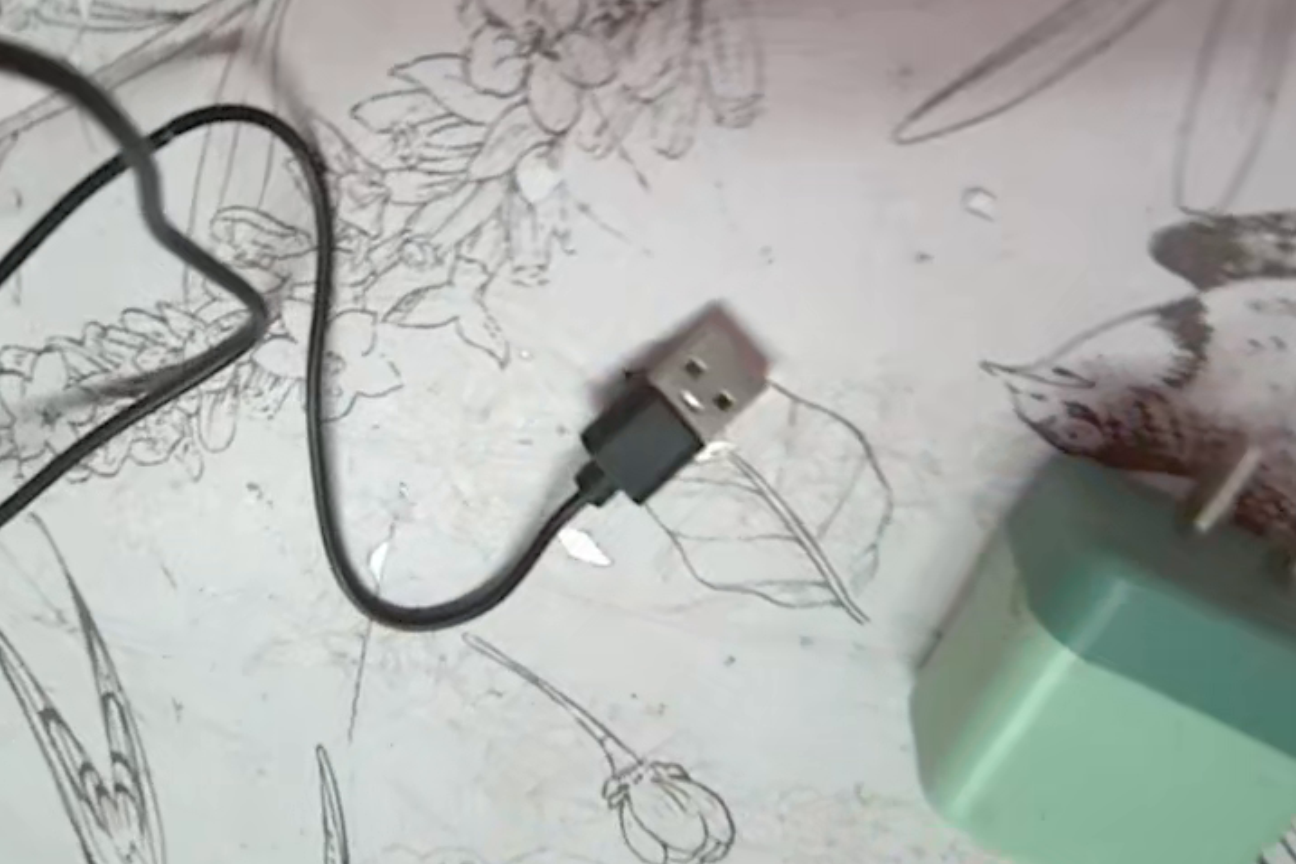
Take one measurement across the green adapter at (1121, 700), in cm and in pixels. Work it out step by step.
Real size ~ 5.2 cm
Edges: (989, 849), (1265, 540)
Apparent size = sqrt((1265 - 989)**2 + (849 - 540)**2) = 414 px
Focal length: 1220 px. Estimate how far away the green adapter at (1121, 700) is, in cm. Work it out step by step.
Distance from the camera = focal length * real size / apparent size = 1220 * 5.2 / 414 = 15.3 cm
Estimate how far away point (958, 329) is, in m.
0.17
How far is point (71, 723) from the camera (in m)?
0.23
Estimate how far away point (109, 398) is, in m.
0.20
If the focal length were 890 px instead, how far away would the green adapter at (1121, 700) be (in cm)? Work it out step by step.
Distance from the camera = focal length * real size / apparent size = 890 * 5.2 / 414 = 11.2 cm
